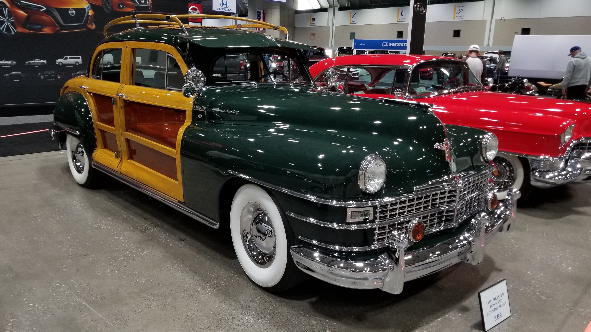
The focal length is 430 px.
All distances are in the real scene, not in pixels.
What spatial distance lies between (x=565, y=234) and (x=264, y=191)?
9.81ft

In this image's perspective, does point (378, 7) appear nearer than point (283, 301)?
No

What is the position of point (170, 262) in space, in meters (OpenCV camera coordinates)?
(-0.93, 0.72, 3.19)

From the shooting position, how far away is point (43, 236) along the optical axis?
11.7 feet

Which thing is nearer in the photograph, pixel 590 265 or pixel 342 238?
pixel 342 238

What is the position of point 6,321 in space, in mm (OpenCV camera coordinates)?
(-1657, 894, 2459)

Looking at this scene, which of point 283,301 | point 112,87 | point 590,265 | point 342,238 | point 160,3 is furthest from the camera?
point 160,3

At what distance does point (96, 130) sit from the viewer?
14.4 ft

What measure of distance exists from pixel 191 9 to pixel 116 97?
327 inches

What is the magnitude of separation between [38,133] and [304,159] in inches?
276

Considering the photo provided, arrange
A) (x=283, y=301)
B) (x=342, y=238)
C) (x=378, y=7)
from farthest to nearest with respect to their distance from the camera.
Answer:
(x=378, y=7) > (x=283, y=301) > (x=342, y=238)

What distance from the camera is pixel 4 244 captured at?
11.3ft

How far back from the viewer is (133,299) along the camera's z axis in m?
2.70

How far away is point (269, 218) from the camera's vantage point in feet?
8.73

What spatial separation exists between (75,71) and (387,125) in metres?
9.65

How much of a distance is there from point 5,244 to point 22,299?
100 centimetres

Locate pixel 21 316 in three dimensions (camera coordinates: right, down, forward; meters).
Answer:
(-1.60, 0.88, 2.51)

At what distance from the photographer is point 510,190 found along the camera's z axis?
3.17 metres

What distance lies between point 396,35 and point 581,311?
73.7 ft

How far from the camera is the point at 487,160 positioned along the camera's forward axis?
3100 millimetres

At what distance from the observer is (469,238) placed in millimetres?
2609

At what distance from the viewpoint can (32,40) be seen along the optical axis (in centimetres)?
936

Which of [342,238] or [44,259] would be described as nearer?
[342,238]
